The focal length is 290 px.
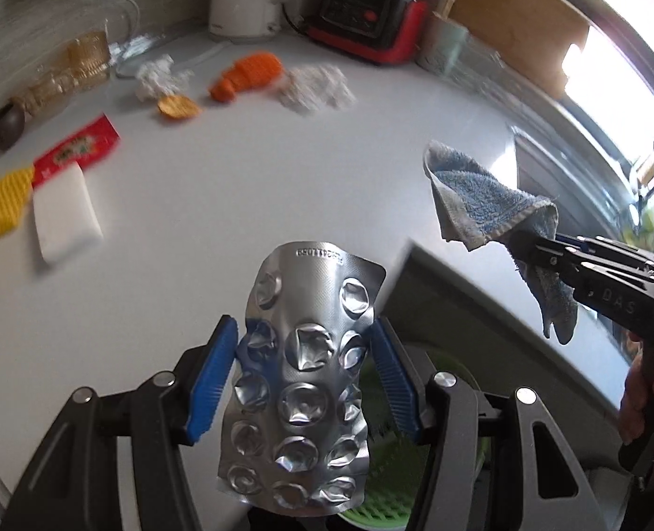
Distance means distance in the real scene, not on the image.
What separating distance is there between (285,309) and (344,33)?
54.2cm

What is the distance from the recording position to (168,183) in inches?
9.00

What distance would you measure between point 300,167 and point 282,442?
0.791 ft

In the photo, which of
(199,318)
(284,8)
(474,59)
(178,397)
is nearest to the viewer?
(178,397)

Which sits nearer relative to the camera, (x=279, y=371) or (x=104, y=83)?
(x=279, y=371)

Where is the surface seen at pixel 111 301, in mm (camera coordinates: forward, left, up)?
(169, 156, -28)

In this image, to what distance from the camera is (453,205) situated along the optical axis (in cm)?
15.8

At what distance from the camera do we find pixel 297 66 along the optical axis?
38.7cm

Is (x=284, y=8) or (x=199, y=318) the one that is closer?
(x=199, y=318)

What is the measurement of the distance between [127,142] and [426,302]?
1.269ft

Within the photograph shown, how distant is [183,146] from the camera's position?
9.98 inches

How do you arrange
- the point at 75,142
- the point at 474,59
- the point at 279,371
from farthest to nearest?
the point at 474,59
the point at 75,142
the point at 279,371

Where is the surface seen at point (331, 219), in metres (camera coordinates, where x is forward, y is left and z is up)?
(0.246, -0.004, 0.039)

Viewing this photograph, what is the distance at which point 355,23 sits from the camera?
0.389 m

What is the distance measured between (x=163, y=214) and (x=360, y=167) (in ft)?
0.643

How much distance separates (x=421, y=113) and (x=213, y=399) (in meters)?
0.451

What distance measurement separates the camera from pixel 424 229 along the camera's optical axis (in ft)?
0.872

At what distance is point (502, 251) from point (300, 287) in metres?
0.272

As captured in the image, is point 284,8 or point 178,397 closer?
point 178,397

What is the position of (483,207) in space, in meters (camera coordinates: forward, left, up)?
(0.162, -0.099, 0.035)

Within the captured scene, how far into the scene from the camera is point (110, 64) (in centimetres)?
31.4

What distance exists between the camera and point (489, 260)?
0.882 feet

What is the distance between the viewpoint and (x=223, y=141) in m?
0.267
